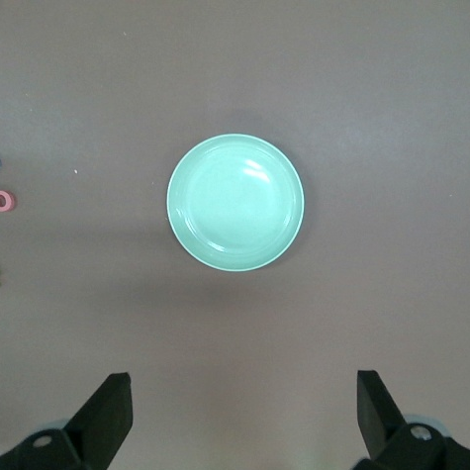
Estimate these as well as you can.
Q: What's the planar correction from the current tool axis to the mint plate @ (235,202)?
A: Left 35 mm, up 67 mm.
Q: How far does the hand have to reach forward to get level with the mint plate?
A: Approx. 419 mm.
